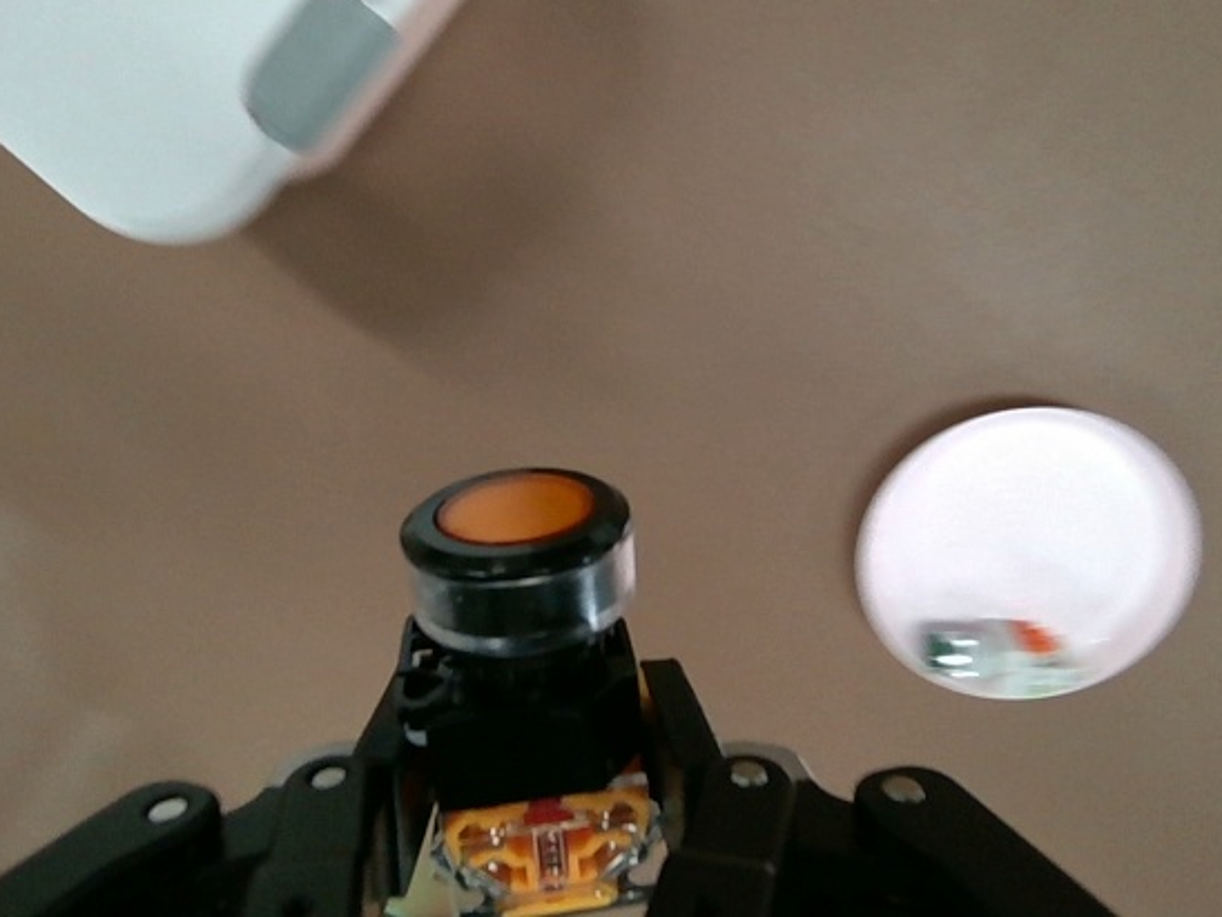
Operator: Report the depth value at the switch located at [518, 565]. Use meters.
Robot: 0.12 metres
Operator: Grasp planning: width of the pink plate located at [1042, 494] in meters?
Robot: 0.20 metres
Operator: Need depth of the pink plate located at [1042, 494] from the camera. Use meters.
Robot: 0.50 metres
